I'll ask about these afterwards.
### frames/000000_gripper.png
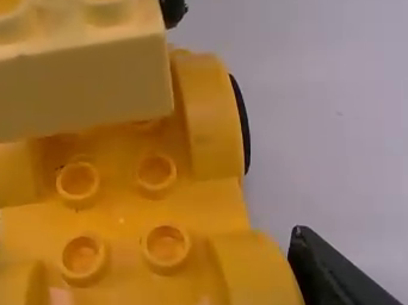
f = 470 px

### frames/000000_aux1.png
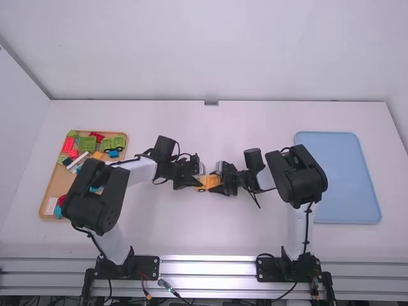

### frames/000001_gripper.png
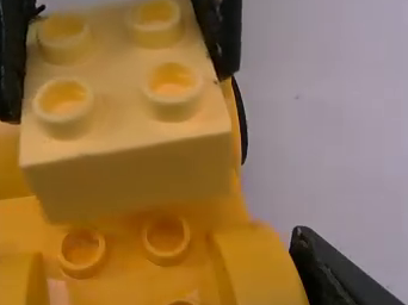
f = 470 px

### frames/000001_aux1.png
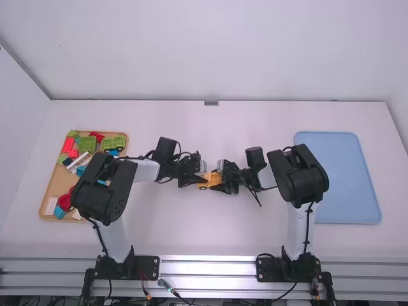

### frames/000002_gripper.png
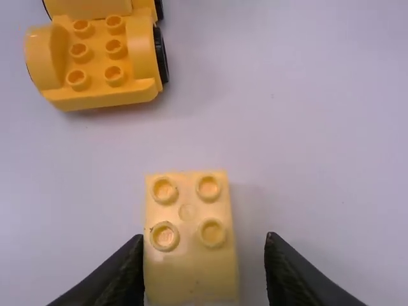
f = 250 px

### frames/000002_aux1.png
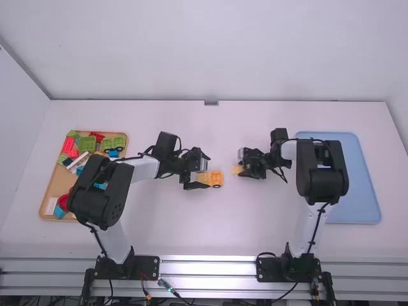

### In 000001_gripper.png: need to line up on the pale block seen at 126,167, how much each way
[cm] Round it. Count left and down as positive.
[0, -3]

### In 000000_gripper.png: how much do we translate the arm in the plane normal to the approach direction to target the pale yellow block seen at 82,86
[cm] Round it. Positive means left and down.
[1, -4]

